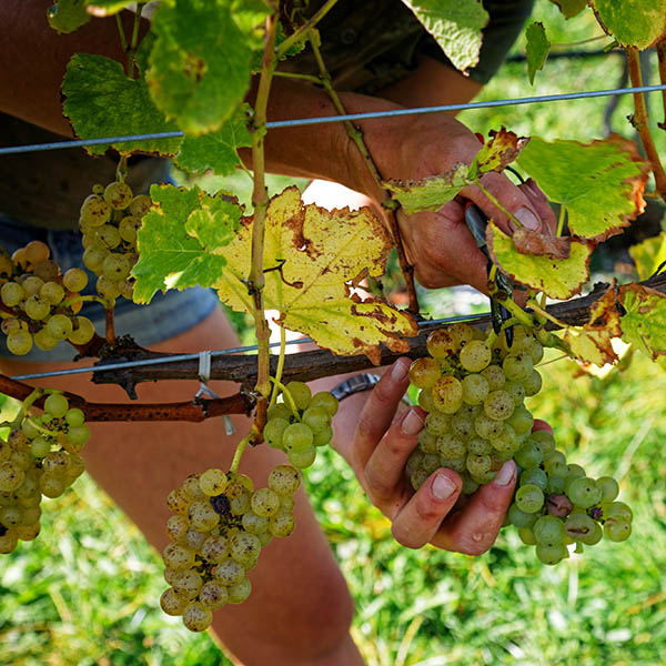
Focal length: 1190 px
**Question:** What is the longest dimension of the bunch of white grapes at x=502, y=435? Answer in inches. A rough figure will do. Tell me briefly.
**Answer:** around 5 inches

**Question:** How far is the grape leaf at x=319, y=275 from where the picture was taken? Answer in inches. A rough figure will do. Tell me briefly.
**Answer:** Roughly 21 inches from the viewpoint.

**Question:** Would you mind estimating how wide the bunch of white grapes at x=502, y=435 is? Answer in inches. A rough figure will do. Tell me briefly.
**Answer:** Around 3 inches, I'd say.

